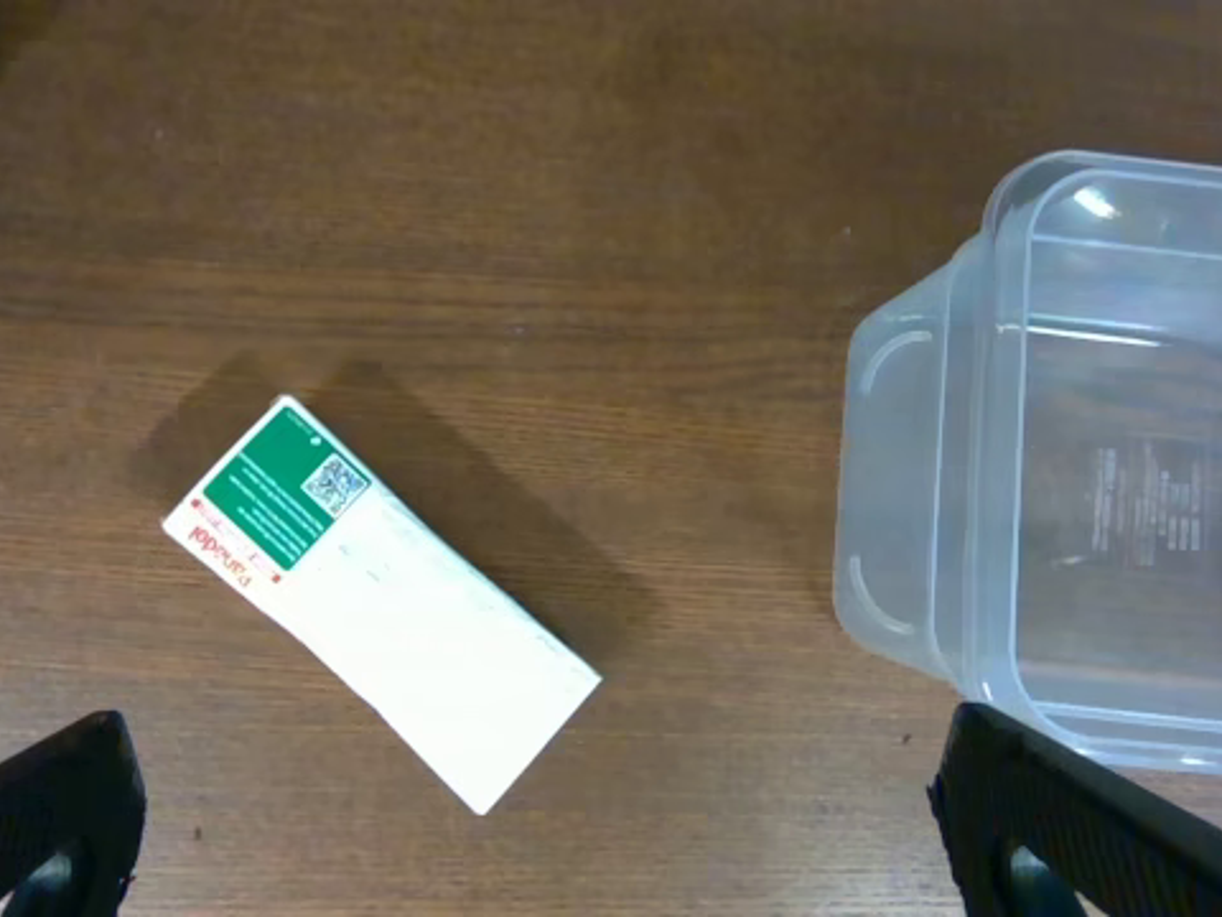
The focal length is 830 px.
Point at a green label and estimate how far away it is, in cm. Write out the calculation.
Position in the image: (286, 485)
Edges: (245, 530), (329, 441)
Size in pixels = sqrt((329 - 245)**2 + (530 - 441)**2) = 122 px
Actual size ~ 3.3 cm
Depth = focal length * actual size / size in pixels = 830 * 3.3 / 122 = 22.5 cm
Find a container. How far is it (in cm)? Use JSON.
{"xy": [1095, 559], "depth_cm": 27.7}
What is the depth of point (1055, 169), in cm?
18.1
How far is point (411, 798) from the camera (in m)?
0.25
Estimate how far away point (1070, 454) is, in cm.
27.9
